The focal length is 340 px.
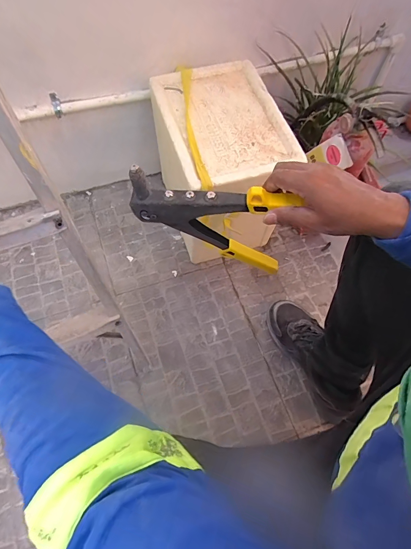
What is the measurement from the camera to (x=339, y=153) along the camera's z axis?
26.89 inches

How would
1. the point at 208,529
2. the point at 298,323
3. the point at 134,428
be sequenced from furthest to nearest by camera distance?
the point at 298,323, the point at 134,428, the point at 208,529

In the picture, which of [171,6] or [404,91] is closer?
[171,6]

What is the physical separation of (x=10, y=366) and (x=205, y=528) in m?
0.209

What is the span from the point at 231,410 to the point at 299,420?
0.156 m

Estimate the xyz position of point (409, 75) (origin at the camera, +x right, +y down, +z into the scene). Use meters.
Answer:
(0.597, -0.584, 1.003)

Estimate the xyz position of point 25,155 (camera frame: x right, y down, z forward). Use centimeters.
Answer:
(-19.7, -12.9, 36.3)

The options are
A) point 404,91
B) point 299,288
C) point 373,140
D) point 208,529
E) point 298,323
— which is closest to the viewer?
point 208,529

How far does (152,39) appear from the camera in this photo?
0.700 metres

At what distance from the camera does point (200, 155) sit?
63.8 centimetres

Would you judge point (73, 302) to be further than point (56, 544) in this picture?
Yes

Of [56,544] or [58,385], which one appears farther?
[58,385]

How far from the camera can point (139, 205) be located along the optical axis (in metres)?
0.414

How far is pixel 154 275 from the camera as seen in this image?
2.968 feet

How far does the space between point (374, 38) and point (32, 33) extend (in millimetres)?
782

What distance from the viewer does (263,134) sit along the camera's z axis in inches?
26.35

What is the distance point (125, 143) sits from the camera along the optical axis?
95.0 cm

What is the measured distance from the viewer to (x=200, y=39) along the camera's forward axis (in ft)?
2.342

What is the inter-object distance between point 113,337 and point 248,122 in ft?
1.883

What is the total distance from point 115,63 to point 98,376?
698 mm

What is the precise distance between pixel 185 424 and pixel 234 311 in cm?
29.4

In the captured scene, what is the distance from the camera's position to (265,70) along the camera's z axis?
0.814 metres

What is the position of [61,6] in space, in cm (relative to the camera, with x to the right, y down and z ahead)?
(-26.9, -49.6, 61.5)
